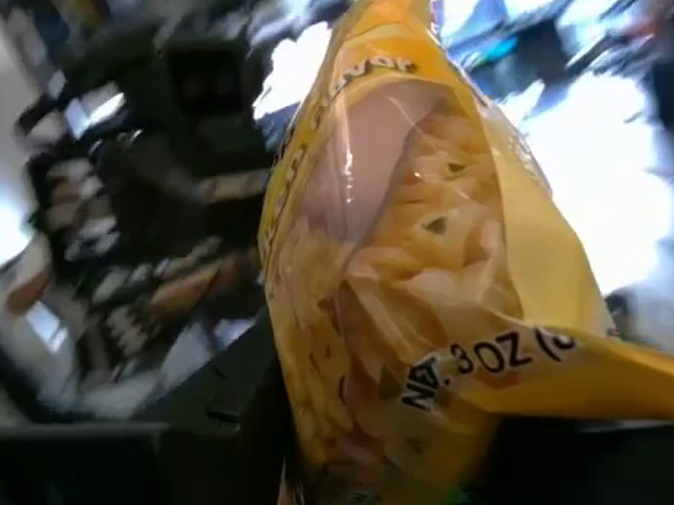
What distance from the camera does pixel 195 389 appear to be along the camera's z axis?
0.067 m

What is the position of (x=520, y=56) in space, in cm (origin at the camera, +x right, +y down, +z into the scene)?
(154.0, -164.9, 399.1)

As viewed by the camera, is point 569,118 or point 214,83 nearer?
point 214,83

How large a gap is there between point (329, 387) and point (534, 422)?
0.028 m

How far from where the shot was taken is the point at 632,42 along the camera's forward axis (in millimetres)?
3671

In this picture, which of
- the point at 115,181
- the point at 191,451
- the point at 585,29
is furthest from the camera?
the point at 585,29

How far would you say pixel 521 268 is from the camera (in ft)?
0.204

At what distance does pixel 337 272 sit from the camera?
0.069m

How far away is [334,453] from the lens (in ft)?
0.236

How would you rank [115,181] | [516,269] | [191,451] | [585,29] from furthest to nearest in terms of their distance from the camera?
[585,29] > [115,181] > [516,269] > [191,451]

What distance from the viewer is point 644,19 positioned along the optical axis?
11.619 feet

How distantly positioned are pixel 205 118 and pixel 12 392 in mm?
521

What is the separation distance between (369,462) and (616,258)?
2822 millimetres

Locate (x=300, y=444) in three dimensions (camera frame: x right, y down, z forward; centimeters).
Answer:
(-0.6, 3.1, 7.6)

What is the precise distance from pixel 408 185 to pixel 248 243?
202 millimetres

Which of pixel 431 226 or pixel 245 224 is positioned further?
pixel 245 224

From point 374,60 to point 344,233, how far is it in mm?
29

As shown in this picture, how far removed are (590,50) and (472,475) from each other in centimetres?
460.8

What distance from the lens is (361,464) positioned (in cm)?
7.1

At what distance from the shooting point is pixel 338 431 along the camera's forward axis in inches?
2.78

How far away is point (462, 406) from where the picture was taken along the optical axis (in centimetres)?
6.2

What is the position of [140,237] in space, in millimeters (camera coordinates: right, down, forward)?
(-97, -7, 232)

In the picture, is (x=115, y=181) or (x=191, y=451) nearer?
(x=191, y=451)
